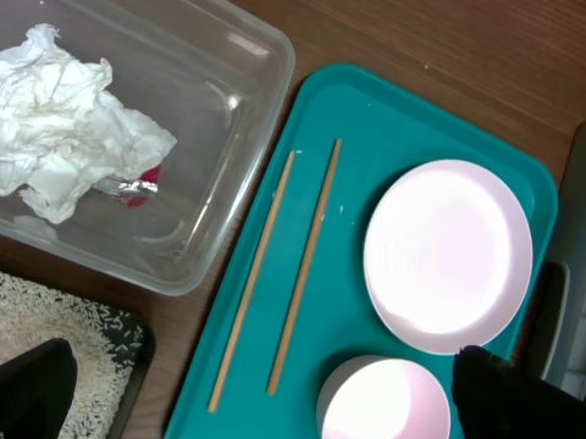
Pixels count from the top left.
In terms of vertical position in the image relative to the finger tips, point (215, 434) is further down.
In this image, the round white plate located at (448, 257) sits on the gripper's right.
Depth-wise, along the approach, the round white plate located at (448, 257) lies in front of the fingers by 27 cm.
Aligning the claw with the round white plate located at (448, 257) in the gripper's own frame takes 18 cm to the right and 14 cm down.
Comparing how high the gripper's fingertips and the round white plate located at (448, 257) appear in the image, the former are lower.
